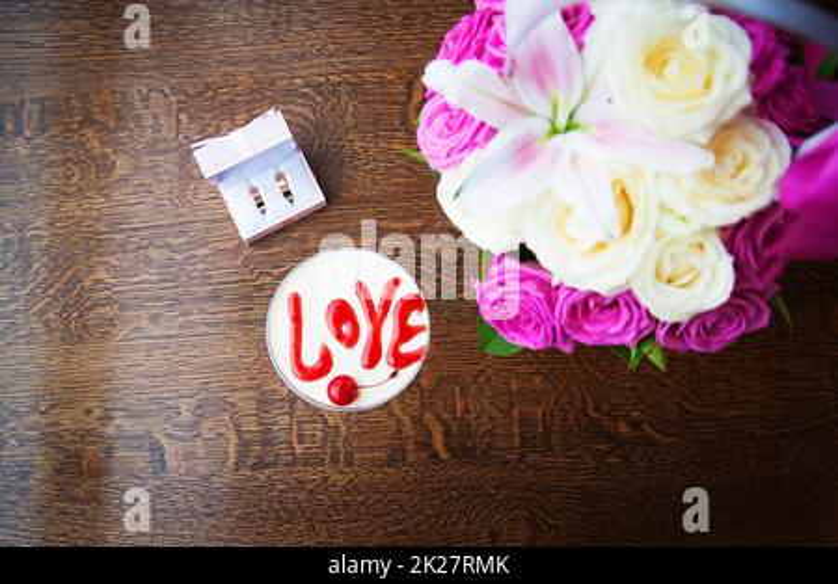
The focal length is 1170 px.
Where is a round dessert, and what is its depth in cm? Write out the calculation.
Location: (349, 330)
Edges: (291, 389), (405, 270)
Size in pixels = √((405 - 291)² + (389 - 270)²) = 165 px
True size ≈ 10.7 cm
Depth = focal length · true size / size in pixels = 1170 · 10.7 / 165 = 75.9 cm
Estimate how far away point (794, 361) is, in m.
0.758
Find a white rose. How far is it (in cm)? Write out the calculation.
Location: (587, 252)
Edges: (540, 261), (656, 209)
Size in pixels = √((656 - 540)² + (261 - 209)²) = 127 px
True size ≈ 5.6 cm
Depth = focal length · true size / size in pixels = 1170 · 5.6 / 127 = 51.6 cm
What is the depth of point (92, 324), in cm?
78.4
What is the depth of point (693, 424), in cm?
76.0
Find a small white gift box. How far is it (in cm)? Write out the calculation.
Location: (261, 175)
Edges: (228, 134), (297, 218)
Size in pixels = √((297 - 228)² + (218 - 134)²) = 109 px
True size ≈ 7.1 cm
Depth = focal length · true size / size in pixels = 1170 · 7.1 / 109 = 76.2 cm
